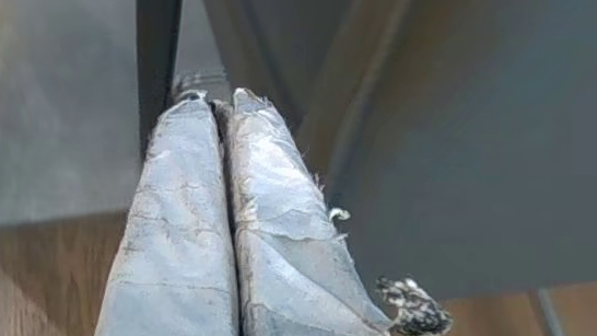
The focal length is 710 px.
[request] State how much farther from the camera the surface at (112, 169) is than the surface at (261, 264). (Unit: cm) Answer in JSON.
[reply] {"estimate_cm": 84.1}
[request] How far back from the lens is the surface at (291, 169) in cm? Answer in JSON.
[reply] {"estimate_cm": 11.4}
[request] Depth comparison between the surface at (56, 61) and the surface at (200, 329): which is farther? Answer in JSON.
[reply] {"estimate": "surface at (56, 61)"}
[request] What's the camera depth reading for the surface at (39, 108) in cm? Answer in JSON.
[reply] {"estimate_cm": 97.1}
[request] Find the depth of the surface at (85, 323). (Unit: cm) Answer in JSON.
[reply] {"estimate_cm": 81.7}
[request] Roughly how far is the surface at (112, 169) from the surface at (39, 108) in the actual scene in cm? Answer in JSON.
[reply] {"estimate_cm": 15.0}
